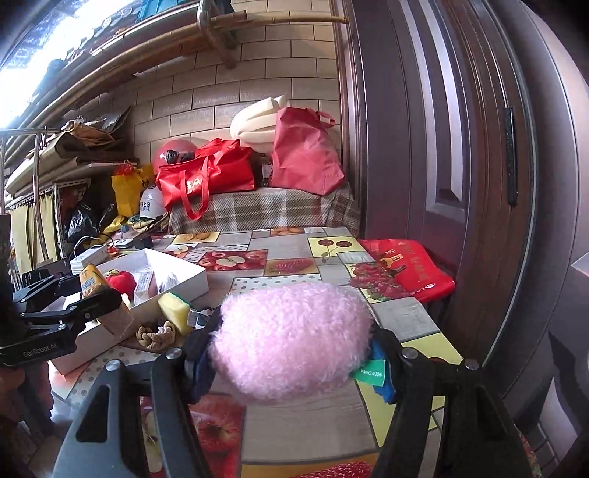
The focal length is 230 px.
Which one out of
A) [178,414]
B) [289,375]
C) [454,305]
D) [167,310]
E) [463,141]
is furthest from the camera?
[454,305]

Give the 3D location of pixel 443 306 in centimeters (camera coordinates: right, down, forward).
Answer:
(43.5, 16.6, 53.4)

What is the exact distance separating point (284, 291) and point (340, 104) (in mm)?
1036

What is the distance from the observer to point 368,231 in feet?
2.632

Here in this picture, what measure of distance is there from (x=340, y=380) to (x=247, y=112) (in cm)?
93.8

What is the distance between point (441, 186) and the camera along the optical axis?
22.00 inches

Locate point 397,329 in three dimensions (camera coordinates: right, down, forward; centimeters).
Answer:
(13.2, 10.0, 25.0)

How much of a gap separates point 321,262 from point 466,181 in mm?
436

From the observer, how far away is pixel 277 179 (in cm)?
81.4

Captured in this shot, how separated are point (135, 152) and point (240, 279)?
1.239 meters

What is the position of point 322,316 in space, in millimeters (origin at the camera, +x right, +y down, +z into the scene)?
(12, 27, 87)

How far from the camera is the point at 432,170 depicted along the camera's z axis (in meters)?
0.595

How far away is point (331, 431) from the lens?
137 millimetres

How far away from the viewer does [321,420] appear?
149mm

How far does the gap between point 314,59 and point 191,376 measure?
4.504 feet

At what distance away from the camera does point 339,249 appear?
1.755 feet

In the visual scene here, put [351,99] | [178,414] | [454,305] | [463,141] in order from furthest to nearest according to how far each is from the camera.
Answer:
[351,99] → [454,305] → [463,141] → [178,414]

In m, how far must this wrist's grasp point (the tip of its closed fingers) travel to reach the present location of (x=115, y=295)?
0.149

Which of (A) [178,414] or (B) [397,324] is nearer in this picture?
(A) [178,414]

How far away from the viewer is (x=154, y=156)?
3.481 feet

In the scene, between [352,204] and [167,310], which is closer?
[167,310]

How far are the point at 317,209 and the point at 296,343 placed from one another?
0.715 metres

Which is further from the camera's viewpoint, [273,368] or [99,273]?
[99,273]

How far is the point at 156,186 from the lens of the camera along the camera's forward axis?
912 mm

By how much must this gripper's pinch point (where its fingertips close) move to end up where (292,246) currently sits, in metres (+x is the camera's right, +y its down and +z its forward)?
(0.001, -0.045, 0.444)

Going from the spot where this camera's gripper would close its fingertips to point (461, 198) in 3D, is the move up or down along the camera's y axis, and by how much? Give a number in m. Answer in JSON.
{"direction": "up", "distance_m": 0.171}

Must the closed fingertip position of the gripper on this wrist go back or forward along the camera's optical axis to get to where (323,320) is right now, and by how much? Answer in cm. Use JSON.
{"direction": "back", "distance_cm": 4.4}
